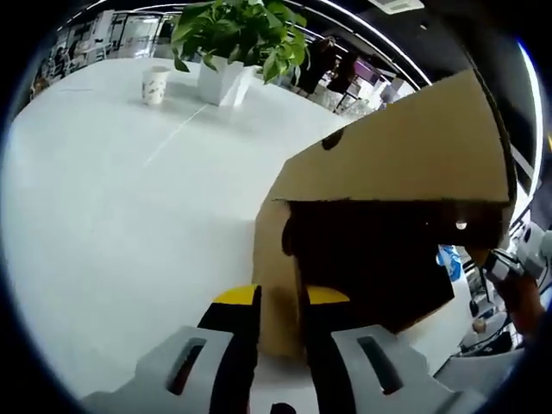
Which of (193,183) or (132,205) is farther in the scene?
(193,183)

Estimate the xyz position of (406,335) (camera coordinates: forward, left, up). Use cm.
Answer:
(18.9, -20.6, -21.8)

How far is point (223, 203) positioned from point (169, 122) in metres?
0.223

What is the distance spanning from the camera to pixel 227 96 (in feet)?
1.235

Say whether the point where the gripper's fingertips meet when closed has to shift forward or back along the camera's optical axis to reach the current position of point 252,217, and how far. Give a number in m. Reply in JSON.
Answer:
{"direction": "forward", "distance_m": 0.101}

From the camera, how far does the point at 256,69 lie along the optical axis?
35.4 centimetres

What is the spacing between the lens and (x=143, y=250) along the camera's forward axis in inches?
5.39

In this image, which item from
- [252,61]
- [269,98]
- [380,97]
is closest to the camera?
[252,61]

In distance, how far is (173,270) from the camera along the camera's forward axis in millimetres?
142

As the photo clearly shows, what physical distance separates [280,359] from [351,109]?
9.192 ft

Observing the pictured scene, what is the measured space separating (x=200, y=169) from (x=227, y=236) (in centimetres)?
11.2

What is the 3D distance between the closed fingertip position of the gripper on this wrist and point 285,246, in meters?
0.026

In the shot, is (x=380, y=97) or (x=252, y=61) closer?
(x=252, y=61)

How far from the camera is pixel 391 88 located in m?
2.696

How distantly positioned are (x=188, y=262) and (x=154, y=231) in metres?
0.051

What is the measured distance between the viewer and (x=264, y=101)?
0.547 meters

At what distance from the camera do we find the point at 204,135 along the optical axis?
0.291 metres

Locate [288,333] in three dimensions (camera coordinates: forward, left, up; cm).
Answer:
(7.9, -0.3, -6.8)

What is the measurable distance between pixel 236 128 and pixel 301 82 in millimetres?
2527

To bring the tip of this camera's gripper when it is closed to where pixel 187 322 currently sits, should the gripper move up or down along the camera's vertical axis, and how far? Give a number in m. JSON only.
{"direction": "down", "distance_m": 0.052}

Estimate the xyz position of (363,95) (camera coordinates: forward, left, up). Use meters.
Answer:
(3.108, -1.729, 2.355)

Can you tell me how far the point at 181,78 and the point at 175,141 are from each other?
43.3 cm

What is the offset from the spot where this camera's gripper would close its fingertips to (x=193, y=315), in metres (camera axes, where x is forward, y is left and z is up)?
(0.001, 0.076, -0.047)

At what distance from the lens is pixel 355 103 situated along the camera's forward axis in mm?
2157

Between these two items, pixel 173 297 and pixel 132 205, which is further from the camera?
pixel 132 205

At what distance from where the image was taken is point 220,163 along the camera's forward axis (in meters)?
0.263

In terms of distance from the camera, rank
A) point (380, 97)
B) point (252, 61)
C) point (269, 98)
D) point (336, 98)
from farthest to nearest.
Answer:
1. point (380, 97)
2. point (336, 98)
3. point (269, 98)
4. point (252, 61)
